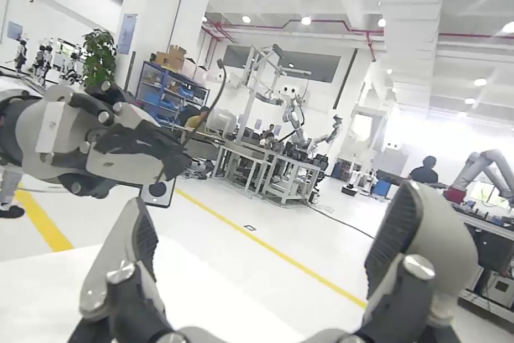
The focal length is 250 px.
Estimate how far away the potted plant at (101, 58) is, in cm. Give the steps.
Actual size ≈ 50.2 cm
Edges: (86, 58), (115, 58)
Size in pixels = 115 - 86 = 29 px
Distance from the camera = focal length * actual size / size in pixels = 250 * 50.2 / 29 = 432.8 cm
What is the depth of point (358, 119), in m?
6.579
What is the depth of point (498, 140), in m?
5.623
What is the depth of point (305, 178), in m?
4.321
